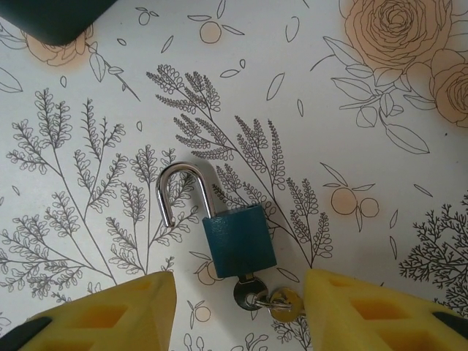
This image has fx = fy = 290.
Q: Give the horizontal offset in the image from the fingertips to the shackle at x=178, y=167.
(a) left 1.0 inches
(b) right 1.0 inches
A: a
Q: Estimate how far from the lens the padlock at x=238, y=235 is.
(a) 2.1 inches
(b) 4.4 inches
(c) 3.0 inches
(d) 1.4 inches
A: b
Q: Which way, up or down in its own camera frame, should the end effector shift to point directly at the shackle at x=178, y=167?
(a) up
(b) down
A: a
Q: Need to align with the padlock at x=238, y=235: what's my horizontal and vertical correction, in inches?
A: left 0.0 inches, up 0.1 inches
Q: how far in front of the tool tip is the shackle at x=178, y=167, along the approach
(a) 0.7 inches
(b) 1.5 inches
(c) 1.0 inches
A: b
